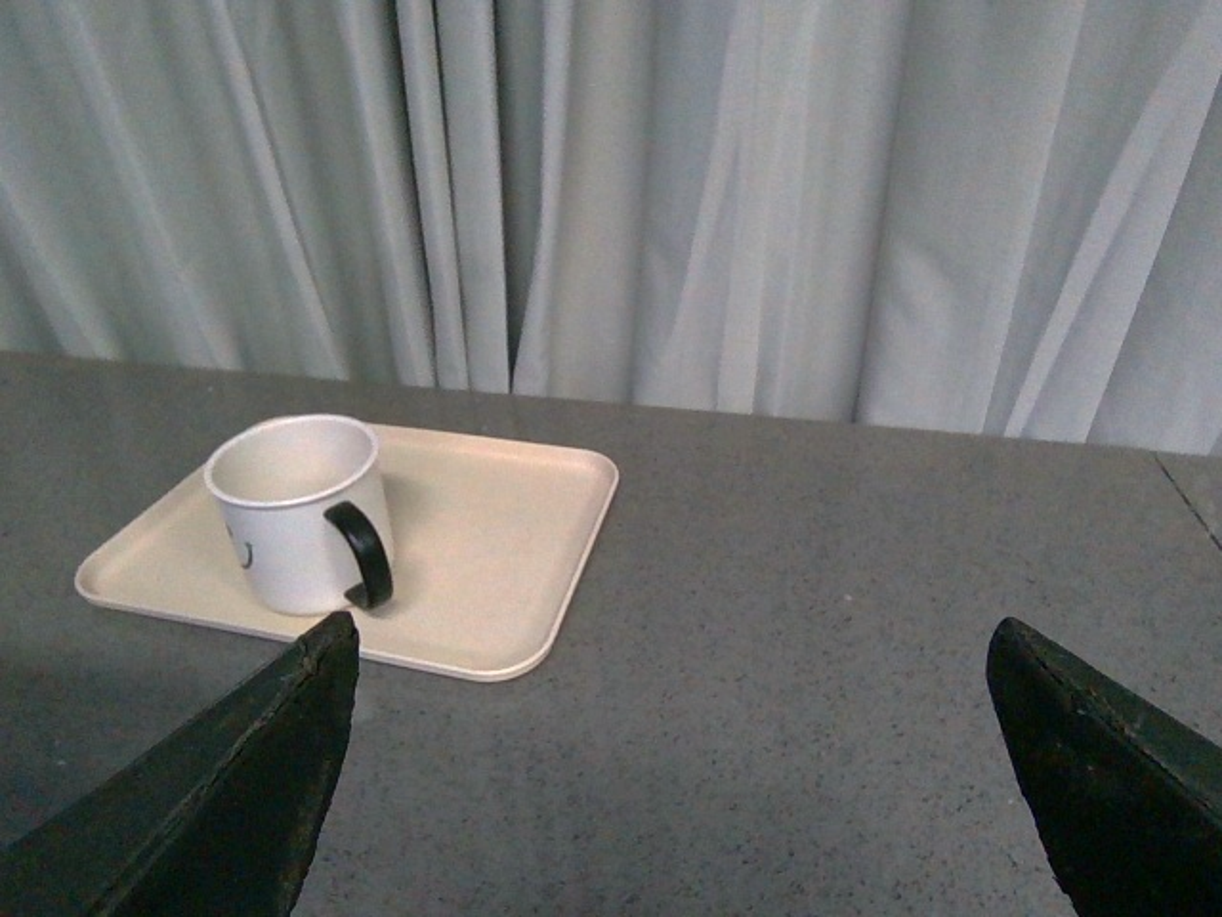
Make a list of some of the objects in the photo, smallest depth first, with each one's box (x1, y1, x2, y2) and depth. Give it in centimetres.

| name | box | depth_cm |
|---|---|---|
| white mug | [204, 415, 393, 615] | 39.4 |
| beige tray | [76, 426, 619, 682] | 50.9 |
| white curtain | [0, 0, 1222, 453] | 51.8 |

